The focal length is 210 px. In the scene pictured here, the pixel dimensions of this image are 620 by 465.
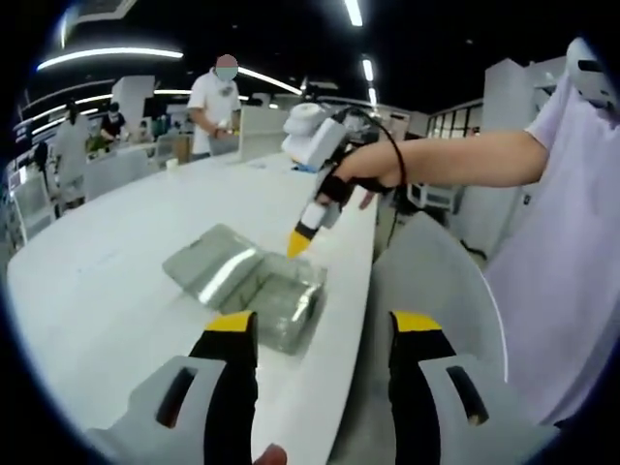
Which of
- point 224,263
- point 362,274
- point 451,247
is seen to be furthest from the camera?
point 362,274

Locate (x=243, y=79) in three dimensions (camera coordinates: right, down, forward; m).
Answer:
(-2.021, -3.931, 4.317)

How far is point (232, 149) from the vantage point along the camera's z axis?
154.8 cm

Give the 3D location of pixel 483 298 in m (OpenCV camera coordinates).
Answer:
(0.193, 0.086, 0.171)

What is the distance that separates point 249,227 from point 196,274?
0.267m

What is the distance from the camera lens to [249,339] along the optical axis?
0.077m

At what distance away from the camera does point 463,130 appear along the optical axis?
149.59 inches

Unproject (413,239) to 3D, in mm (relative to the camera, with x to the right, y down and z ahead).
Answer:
(185, 29, 372)

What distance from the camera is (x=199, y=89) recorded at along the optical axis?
113.9 centimetres

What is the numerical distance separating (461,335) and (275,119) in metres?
1.659

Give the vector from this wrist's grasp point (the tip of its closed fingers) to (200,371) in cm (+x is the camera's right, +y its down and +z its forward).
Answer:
(-3.9, 0.1, -7.5)

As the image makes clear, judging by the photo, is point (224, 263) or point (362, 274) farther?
point (362, 274)

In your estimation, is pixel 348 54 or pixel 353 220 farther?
pixel 348 54

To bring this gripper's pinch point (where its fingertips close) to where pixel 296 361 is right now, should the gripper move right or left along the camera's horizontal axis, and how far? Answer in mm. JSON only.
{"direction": "left", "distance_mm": 26}

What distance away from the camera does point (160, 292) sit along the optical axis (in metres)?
0.280

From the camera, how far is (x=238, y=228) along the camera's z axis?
0.523 meters

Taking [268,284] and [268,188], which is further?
[268,188]

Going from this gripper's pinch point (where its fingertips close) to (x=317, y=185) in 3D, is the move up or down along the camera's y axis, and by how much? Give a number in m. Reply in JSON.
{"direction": "up", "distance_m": 0.096}

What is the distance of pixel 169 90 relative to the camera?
130.54 inches

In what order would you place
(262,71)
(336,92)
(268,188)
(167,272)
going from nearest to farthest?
1. (167,272)
2. (268,188)
3. (262,71)
4. (336,92)

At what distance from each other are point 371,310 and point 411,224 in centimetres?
19.2

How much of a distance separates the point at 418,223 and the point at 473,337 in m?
0.266

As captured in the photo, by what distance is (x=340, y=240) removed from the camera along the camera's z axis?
0.538 metres

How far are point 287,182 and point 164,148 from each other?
2.527 metres

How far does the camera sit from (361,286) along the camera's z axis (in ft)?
1.275

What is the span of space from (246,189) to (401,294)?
2.263ft

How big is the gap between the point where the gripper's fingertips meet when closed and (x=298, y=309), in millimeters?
214
